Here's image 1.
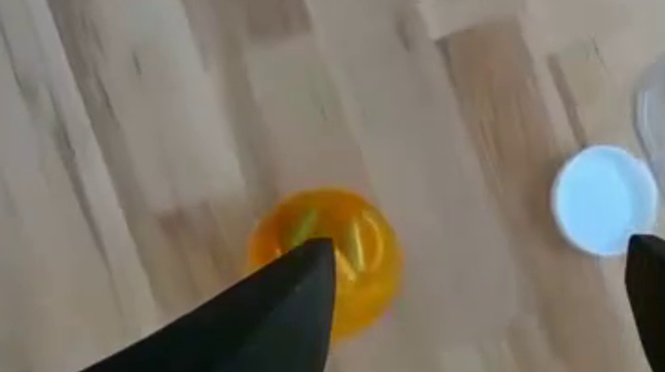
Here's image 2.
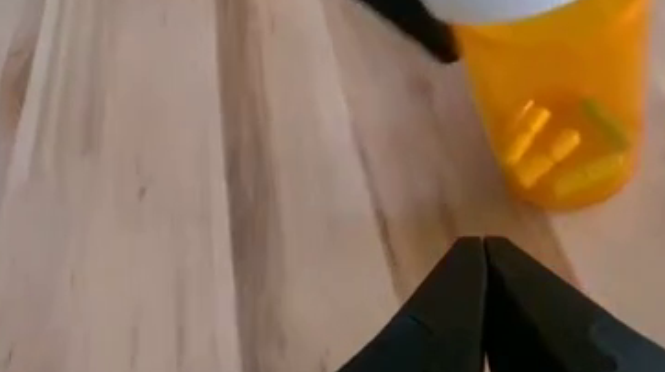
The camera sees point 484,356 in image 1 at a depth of 0.226 metres.
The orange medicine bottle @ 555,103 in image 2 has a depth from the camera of 0.110 metres.
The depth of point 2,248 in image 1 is 0.221 metres.
